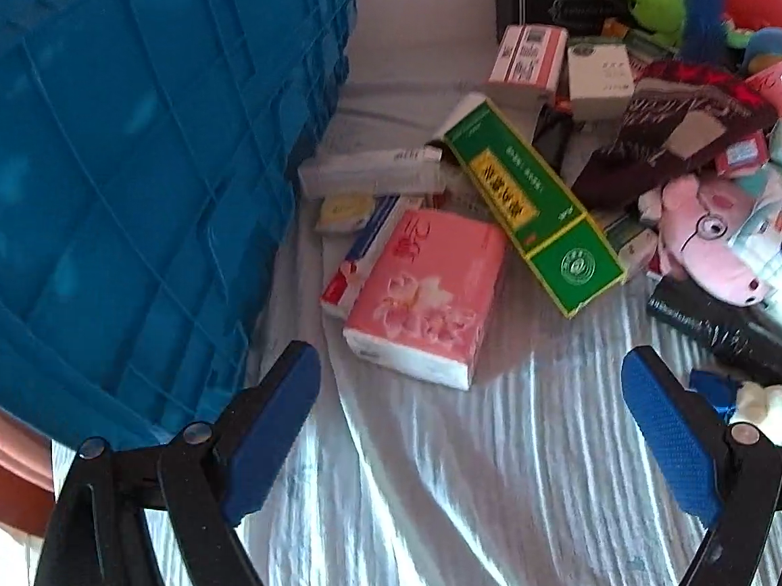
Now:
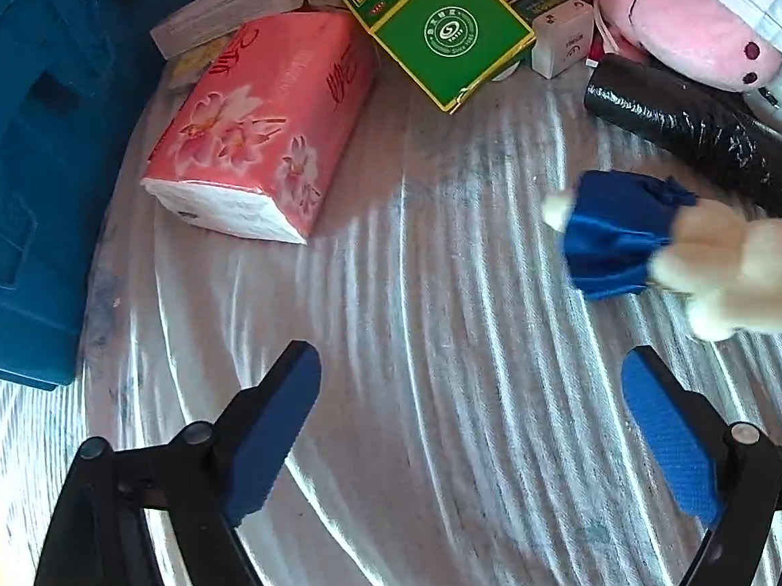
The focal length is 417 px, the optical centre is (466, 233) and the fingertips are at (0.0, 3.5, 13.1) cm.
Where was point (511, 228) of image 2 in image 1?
[598, 389]
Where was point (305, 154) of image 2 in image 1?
[480, 336]
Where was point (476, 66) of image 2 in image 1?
[589, 291]
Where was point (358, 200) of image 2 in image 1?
[501, 362]
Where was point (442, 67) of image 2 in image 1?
[569, 290]
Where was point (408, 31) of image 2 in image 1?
[551, 262]
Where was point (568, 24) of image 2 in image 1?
[642, 253]
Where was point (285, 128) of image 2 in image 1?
[473, 320]
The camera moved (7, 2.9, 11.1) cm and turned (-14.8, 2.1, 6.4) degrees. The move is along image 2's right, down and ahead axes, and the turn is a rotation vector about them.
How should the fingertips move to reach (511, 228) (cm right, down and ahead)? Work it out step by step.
Match in image 1: (598, 389)
Lens distortion: too large to triangulate
Estimated depth ≈ 17.4 cm
Right of the camera = (x - centre x) × depth / focal length = (511 - 466) × 17.4 / 417 = 1.9 cm
Down from the camera = (y - centre y) × depth / focal length = (228 - 233) × 17.4 / 417 = -0.2 cm
Offset = (right, down, depth) - fingertips = (1.9, -0.2, 17.4) - (0.0, 3.5, 13.1) = (1.9, -3.7, 4.3) cm
Is that point where the fingertips would close? no
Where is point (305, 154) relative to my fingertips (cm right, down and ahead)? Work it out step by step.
Match in image 1: (480, 336)
Lens distortion: too large to triangulate
Estimated depth ≈ 16.2 cm
Right of the camera ≈ -6.7 cm
Down from the camera ≈ -3.3 cm
Offset = (right, down, depth) - fingertips = (-6.7, -3.3, 16.2) - (0.0, 3.5, 13.1) = (-6.7, -6.8, 3.1) cm
Is that point where the fingertips would close? no
